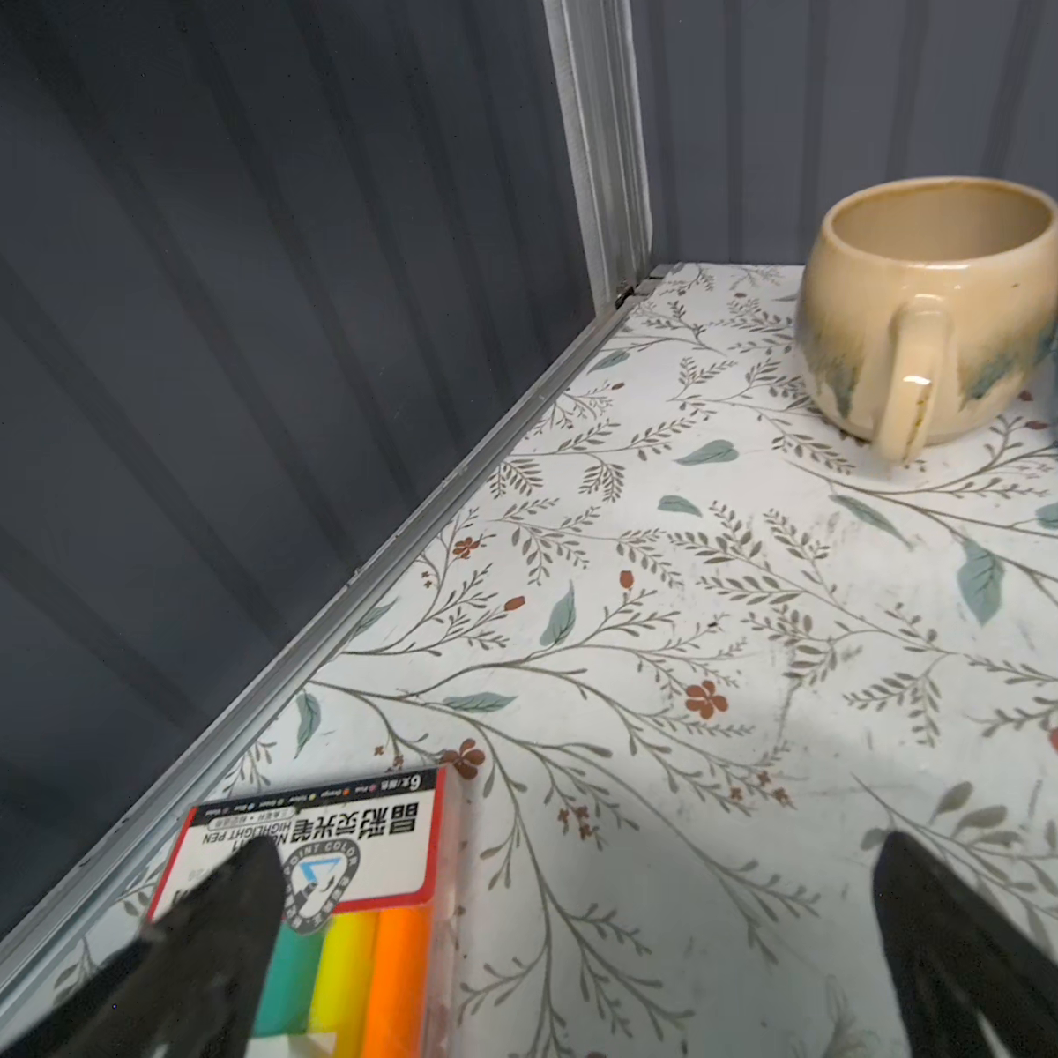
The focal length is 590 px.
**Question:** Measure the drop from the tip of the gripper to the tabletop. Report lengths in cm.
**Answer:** 9.4

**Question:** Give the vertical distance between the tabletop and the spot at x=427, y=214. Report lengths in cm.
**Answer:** 9.6

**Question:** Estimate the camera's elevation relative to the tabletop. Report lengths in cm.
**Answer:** 19.4

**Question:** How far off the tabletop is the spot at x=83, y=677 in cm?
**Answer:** 2.4

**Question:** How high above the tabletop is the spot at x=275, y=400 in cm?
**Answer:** 6.6

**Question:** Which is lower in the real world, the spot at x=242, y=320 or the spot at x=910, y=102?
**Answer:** spot at x=910, y=102

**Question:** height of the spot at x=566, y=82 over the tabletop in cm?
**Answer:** 12.0

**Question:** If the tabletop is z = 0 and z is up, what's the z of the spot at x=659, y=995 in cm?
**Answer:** 0.0

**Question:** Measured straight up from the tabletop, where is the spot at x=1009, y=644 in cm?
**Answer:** 0.0

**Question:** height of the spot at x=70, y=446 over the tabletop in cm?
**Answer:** 9.8

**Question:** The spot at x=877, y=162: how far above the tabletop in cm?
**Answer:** 4.8

